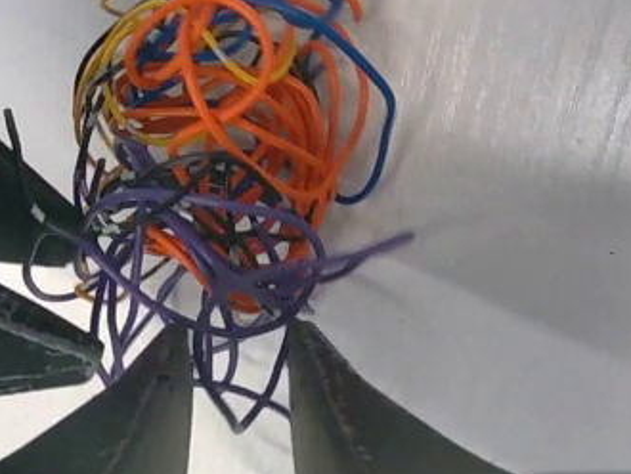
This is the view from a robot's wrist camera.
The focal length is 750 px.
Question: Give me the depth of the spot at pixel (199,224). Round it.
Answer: roughly 15 cm

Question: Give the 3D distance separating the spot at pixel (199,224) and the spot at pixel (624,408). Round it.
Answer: roughly 9 cm

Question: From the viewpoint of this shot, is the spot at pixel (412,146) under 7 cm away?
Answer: no

